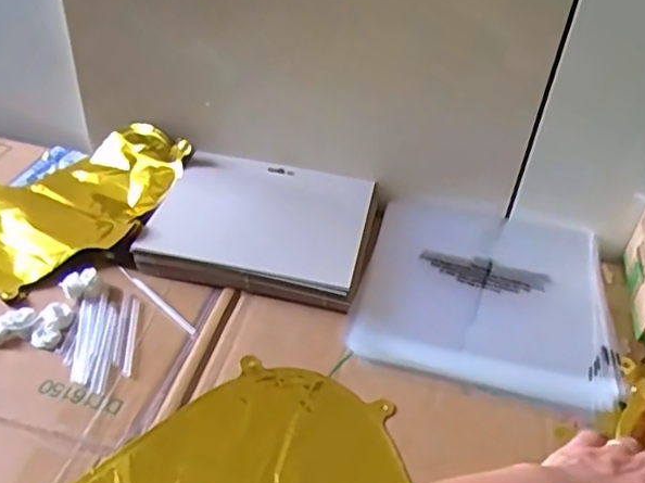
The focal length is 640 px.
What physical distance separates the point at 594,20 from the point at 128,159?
51.2 centimetres

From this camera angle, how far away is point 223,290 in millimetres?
570

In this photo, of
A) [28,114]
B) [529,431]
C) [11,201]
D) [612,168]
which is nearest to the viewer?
[529,431]

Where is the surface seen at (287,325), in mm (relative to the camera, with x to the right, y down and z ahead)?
(-30, 71, 547)

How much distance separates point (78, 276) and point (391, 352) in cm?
27.5

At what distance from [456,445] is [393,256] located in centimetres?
20.0

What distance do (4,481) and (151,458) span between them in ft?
0.312

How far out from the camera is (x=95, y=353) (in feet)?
1.650

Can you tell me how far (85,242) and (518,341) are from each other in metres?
0.393

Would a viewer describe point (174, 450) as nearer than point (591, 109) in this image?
Yes

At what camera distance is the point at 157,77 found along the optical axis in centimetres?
77.6

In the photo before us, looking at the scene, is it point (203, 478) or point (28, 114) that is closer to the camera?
point (203, 478)

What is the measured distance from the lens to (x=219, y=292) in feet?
1.870

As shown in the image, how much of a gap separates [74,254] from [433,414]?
0.340 m

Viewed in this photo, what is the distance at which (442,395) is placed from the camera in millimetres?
503

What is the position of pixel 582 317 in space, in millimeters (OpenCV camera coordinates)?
(226, 66, 564)

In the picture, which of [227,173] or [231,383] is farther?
[227,173]

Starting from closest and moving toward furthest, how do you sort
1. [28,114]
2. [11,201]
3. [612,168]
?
[11,201] → [612,168] → [28,114]

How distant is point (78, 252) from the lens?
0.578 meters

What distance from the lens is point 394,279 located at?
588mm

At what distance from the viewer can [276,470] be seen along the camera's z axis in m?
0.438

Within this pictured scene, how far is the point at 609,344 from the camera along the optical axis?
1.783 ft

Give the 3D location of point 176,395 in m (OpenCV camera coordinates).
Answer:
(-0.109, 0.115, 0.481)
